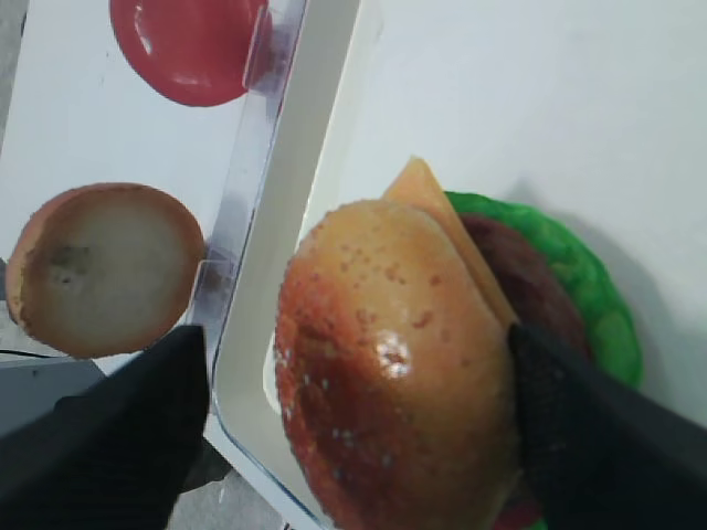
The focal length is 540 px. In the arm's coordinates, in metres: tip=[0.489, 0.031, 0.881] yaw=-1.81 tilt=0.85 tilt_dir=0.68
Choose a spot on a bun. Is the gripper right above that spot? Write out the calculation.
Bun: at (104, 262)
Spot straight below the gripper: (354, 358)
Error right in the picture ≈ -0.192 m
Error up in the picture ≈ 0.030 m
Picture right, in the arm's axes = (cos(yaw), sin(yaw)) = (cos(-1.81), sin(-1.81)) = (-0.237, -0.972)
Picture up, in the arm's axes = (-sin(yaw), cos(yaw)) = (0.972, -0.237)
Move = error right × picture right + error up × picture up = -0.192 × (-0.237, -0.972) + 0.030 × (0.972, -0.237) = (0.075, 0.180) m
Goal = tip + move = (0.489, 0.031) + (0.075, 0.180) = (0.564, 0.211) m
Distance to move = √(0.075² + 0.180²) = 0.195 m
Lined up (within 0.02 m)? 0.195 ≥ 0.02, so no
